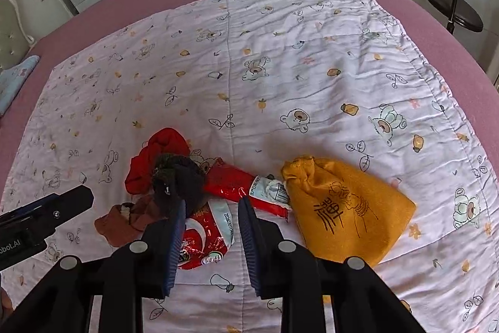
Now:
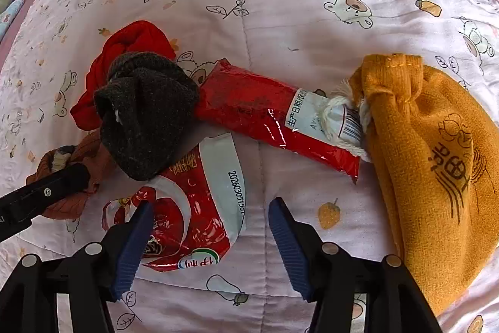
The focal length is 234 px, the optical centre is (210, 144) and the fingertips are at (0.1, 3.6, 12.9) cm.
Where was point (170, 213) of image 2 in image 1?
[194, 236]
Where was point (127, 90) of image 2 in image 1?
[170, 176]
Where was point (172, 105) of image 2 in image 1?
[193, 184]
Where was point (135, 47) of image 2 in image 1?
[169, 148]
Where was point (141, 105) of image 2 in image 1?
[177, 184]
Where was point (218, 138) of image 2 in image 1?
[218, 199]
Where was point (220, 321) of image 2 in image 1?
[218, 304]
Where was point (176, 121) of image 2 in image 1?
[195, 192]
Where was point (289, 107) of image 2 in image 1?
[251, 186]
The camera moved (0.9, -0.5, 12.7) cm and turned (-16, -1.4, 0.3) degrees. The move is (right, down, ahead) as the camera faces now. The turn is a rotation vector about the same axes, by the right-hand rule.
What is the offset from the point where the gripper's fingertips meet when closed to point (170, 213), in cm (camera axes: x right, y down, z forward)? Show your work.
Same point in image 1: (194, 236)
Lens distortion: too large to triangulate
Estimated depth ≈ 11.2 cm
Right of the camera ≈ -2.0 cm
Down from the camera ≈ 3.5 cm
From the fingertips = (right, down, depth) - fingertips = (-2.0, 3.5, 11.2) - (0.1, 3.6, 12.9) = (-2.1, -0.1, -1.7) cm
If I closed now, would that point be between the fingertips? maybe
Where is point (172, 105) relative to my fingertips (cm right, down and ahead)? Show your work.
Same point in image 1: (193, 184)
Lens distortion: small
Corrected for the turn = (193, 184) rotated by (16, 1.4, -0.3) degrees = (199, 118)
Parallax in x = 199 - 172 = 27 px
Pixels from centre = 199 - 210 = -11 px
Depth = (focal length × move right - pixels from centre × move ahead) / parallax = (234 × 0.9 - (-11) × 12.7) / 27 = (210.6 - (-139.7)) / 27 = 350.3 / 27 = 13.0 cm
Right of the camera = (x - centre x) × depth / focal length = (172 - 210) × 13.0 / 234 = -2.1 cm
Down from the camera = (y - centre y) × depth / focal length = (105 - 144) × 13.0 / 234 = -2.2 cm
From the fingertips = (right, down, depth) - fingertips = (-2.1, -2.2, 13.0) - (0.1, 3.6, 12.9) = (-2.2, -5.8, 0.1) cm
If I closed now, would that point be between the fingertips? no
